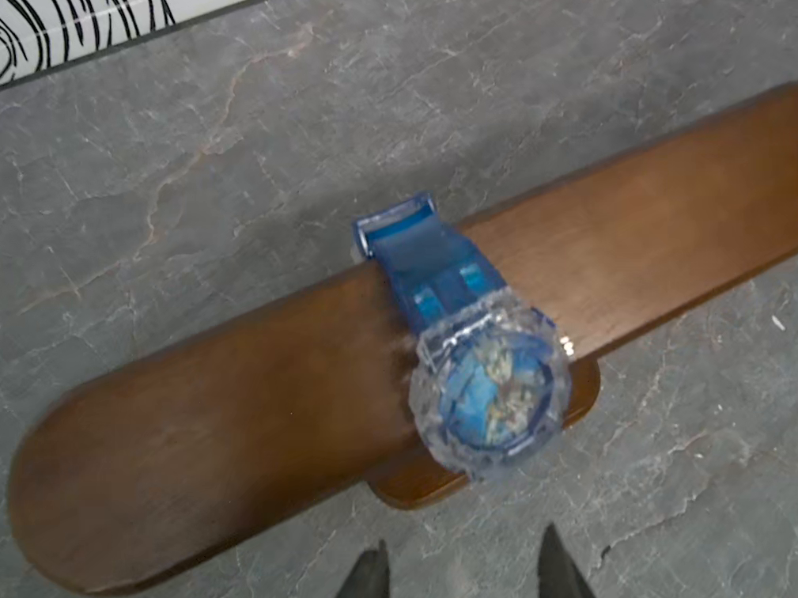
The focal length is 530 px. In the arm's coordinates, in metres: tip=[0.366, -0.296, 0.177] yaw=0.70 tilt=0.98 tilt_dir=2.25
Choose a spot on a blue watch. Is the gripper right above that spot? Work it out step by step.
Blue watch: at (487, 396)
Spot straight below the gripper: (446, 584)
Offset right in the picture ≈ 0.006 m
Offset up in the picture ≈ 0.032 m
Picture right, in the arm's axes = (cos(yaw), sin(yaw)) = (cos(0.70), sin(0.70)) = (0.765, 0.644)
Picture up, in the arm's axes = (-sin(yaw), cos(yaw)) = (-0.644, 0.765)
Move = offset right · picture right + offset up · picture up = 0.006 · (0.765, 0.644) + 0.032 · (-0.644, 0.765) = (-0.016, 0.028) m
Goal = tip + move = (0.366, -0.296) + (-0.016, 0.028) = (0.350, -0.268) m
Length of the move = √((-0.016)² + 0.028²) = 0.032 m
Lined up (within 0.02 m)? 0.032 ≥ 0.02, so no
